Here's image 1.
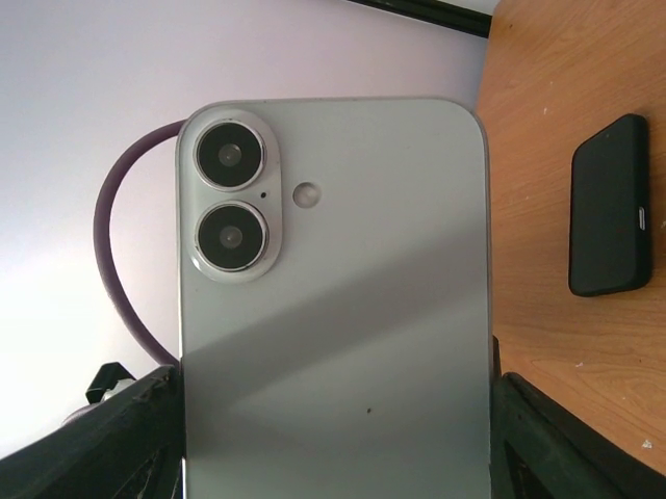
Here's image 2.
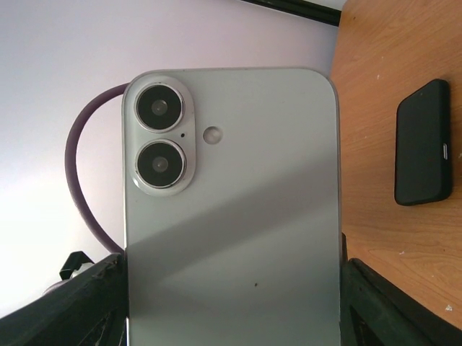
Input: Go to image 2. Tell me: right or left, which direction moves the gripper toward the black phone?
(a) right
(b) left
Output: a
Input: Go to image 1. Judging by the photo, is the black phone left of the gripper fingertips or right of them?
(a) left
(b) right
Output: b
